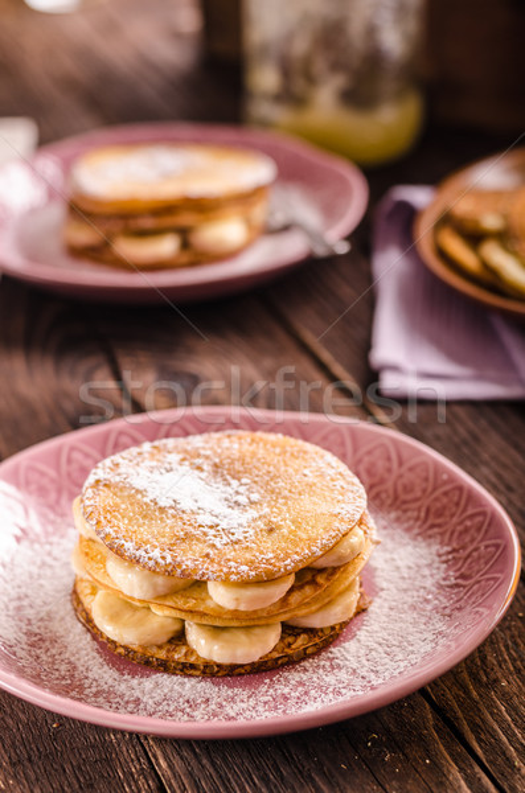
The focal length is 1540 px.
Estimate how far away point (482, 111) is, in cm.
109.7
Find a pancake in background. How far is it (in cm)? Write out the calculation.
Location: (167, 204)
Edges: (69, 214), (267, 193)
Span in pixels = sqrt((267 - 69)^2 + (214 - 193)^2) = 199 px
Actual span: about 10.7 cm
Depth = focal length * actual span / span in pixels = 1540 * 10.7 / 199 = 82.8 cm
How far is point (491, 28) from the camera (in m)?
1.06
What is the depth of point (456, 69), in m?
1.09
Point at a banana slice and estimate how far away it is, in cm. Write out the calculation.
Location: (232, 642)
Edges: (187, 641), (277, 642)
Span in pixels = sqrt((277 - 187)^2 + (642 - 641)^2) = 90 px
Actual span: about 3.0 cm
Depth = focal length * actual span / span in pixels = 1540 * 3.0 / 90 = 51.3 cm
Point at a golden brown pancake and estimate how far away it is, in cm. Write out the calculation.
Location: (221, 550)
Edges: (73, 563), (374, 537)
Span in pixels = sqrt((374 - 73)^2 + (563 - 537)^2) = 302 px
Actual span: about 10.4 cm
Depth = focal length * actual span / span in pixels = 1540 * 10.4 / 302 = 53.0 cm
